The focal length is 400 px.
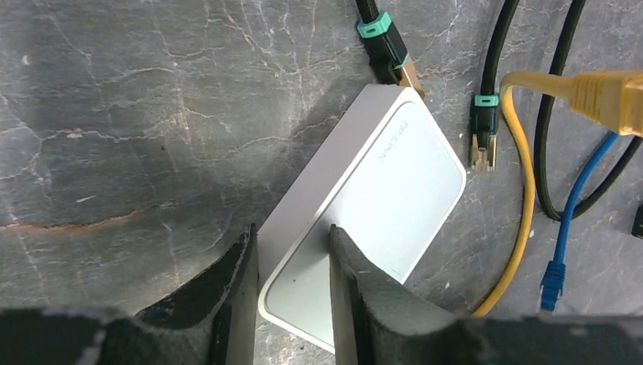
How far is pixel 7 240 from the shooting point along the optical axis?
0.350 feet

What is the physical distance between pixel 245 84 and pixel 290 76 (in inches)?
0.72

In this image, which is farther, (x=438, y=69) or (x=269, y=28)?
(x=438, y=69)

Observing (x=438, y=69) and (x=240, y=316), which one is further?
(x=438, y=69)

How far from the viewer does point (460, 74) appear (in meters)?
0.204

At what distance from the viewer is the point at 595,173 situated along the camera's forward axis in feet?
1.138

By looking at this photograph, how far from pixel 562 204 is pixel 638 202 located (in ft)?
0.626

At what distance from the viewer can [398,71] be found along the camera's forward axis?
0.166 m

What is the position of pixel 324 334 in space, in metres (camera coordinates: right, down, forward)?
(0.001, 0.062, 0.161)

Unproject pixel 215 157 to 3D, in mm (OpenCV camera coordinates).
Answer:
(-37, -9, 138)

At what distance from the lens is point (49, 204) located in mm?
111

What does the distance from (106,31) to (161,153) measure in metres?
0.038

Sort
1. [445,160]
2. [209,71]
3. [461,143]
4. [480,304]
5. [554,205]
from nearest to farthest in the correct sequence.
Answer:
[209,71]
[445,160]
[461,143]
[480,304]
[554,205]

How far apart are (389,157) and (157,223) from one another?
8.9 centimetres

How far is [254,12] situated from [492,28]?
0.448ft

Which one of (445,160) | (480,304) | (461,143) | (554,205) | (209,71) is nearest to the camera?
(209,71)

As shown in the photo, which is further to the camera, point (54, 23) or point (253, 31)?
point (253, 31)

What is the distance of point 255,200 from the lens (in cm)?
15.2

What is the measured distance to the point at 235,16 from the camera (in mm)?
129

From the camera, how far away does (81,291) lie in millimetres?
122

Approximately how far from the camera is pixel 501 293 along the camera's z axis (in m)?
0.292

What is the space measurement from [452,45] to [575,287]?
0.325 m

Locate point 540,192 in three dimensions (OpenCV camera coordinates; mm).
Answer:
(149, 7, 276)
